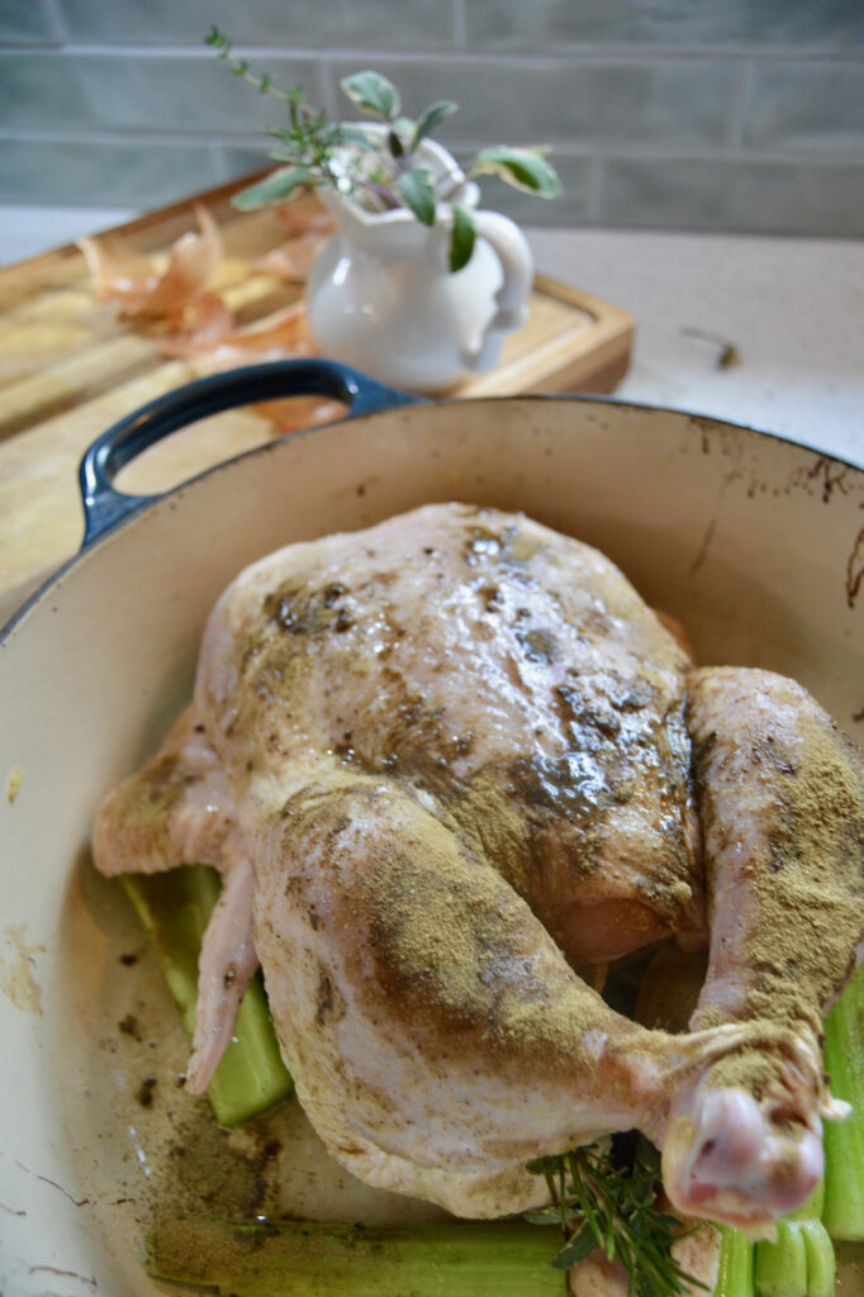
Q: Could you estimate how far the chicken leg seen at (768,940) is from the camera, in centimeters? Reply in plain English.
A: From the lens, the chicken leg seen at (768,940) is about 32.9 cm away.
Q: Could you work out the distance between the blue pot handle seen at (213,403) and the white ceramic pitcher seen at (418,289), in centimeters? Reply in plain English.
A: Going straight from the blue pot handle seen at (213,403) to the white ceramic pitcher seen at (418,289) covers 10.5 cm.
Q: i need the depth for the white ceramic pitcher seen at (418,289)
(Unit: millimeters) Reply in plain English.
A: The range from the camera to the white ceramic pitcher seen at (418,289) is 523 mm.
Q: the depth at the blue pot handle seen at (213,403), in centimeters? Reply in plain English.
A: Relative to the camera, the blue pot handle seen at (213,403) sits at a depth of 46.2 cm.
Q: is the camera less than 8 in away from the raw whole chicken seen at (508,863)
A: No.
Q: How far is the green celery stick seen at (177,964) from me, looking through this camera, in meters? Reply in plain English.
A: From the viewpoint of this photo, the green celery stick seen at (177,964) is 0.416 m away.
